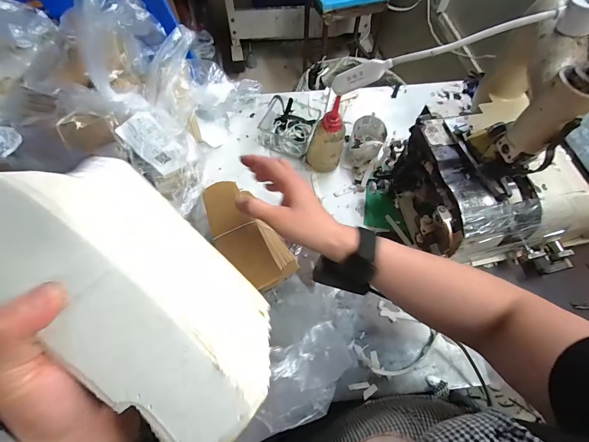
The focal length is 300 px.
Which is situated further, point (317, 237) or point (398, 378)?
point (398, 378)

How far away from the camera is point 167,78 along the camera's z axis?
50.8cm

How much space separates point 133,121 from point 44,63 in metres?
0.202

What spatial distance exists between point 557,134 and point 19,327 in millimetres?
478

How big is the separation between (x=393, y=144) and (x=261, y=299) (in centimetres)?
48.9

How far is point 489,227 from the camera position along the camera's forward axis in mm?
410

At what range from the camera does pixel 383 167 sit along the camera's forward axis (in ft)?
1.932

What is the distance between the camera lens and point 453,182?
43.1cm

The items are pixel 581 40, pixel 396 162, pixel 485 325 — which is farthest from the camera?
pixel 396 162

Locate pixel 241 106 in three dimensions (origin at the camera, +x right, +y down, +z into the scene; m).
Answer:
(-0.112, -0.249, 0.659)

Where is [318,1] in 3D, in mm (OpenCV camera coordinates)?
(105, -905, 1225)

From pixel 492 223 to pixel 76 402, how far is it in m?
0.470

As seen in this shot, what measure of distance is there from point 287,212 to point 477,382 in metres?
0.387

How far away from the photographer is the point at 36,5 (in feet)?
1.783

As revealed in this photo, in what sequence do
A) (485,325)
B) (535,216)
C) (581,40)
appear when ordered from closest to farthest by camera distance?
(485,325) → (581,40) → (535,216)

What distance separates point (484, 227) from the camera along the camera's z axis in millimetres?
410

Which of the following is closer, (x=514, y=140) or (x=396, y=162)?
(x=514, y=140)

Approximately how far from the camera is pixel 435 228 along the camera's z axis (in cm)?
45.1

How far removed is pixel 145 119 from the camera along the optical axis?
0.423 m

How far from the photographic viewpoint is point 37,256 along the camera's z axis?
158 mm

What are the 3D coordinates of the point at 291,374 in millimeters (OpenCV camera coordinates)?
(-1, 135, 272)

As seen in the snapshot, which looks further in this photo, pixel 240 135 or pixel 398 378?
pixel 240 135

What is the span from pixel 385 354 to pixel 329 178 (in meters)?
0.320
